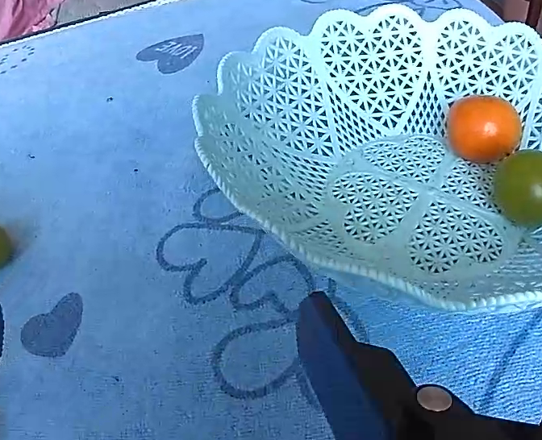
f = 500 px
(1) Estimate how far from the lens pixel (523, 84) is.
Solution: 254 mm
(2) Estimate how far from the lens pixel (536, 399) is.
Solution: 157 mm
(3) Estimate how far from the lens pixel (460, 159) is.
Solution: 254 mm
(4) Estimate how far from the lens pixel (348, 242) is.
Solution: 219 mm
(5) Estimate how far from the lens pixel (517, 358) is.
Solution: 170 mm
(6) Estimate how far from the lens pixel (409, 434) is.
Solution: 78 mm
